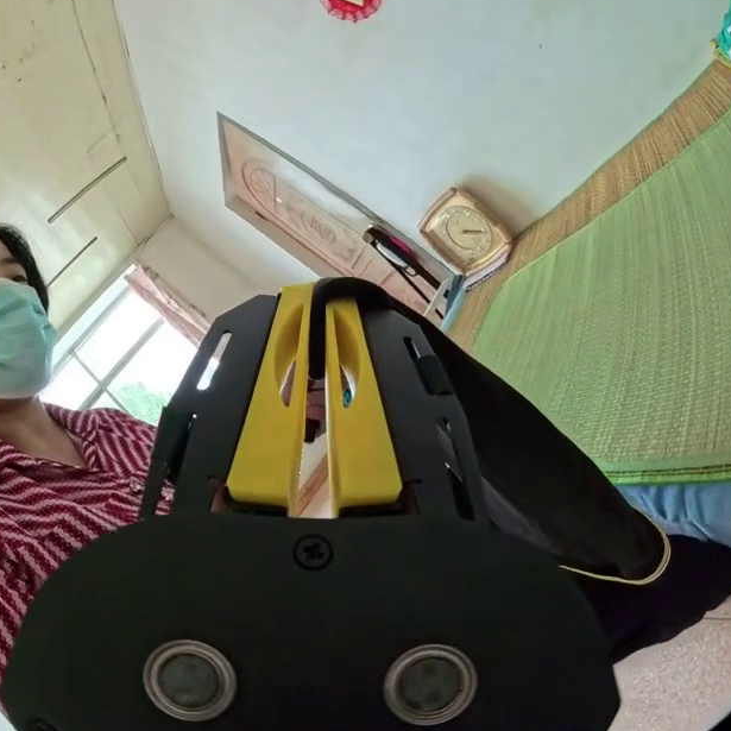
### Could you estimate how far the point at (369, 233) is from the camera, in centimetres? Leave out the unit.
195.2

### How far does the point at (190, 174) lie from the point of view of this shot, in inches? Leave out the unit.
101.7

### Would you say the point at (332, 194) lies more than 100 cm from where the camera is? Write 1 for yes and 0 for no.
1

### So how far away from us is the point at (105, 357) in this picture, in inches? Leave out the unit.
139.1

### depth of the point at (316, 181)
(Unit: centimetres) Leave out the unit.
189.0

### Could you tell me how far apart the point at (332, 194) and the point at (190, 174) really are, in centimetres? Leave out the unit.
178.0

